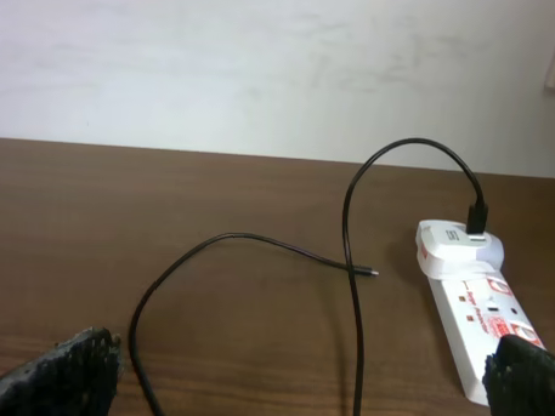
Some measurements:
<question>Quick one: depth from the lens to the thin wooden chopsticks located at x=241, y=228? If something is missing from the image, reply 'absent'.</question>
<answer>absent</answer>
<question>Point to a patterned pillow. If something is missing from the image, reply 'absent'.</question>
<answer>absent</answer>
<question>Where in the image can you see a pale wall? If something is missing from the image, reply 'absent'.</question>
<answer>x=227, y=62</answer>
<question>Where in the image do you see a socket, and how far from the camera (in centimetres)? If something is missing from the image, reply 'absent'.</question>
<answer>x=487, y=317, 29.8 cm</answer>
